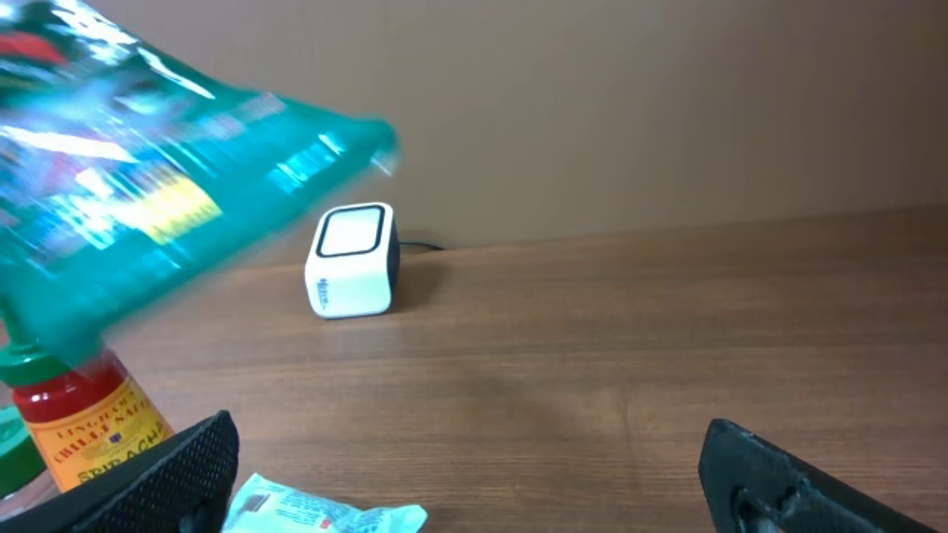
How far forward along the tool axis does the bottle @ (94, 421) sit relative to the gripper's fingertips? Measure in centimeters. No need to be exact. Roughly 11 cm.
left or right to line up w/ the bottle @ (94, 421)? Confirmed: left.
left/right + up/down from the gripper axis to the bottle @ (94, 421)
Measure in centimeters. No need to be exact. The gripper should go 19 cm to the left and 10 cm down.
